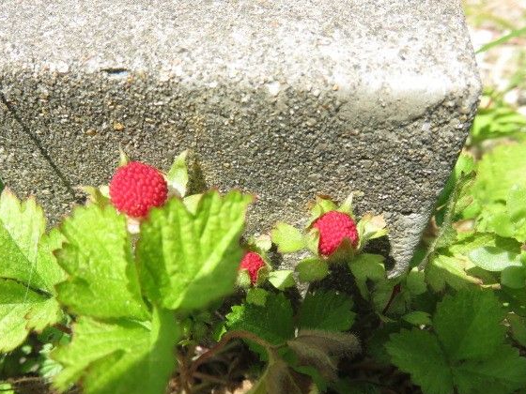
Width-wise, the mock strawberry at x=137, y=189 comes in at 1.2 cm.
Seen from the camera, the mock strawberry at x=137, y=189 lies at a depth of 17.2 cm.
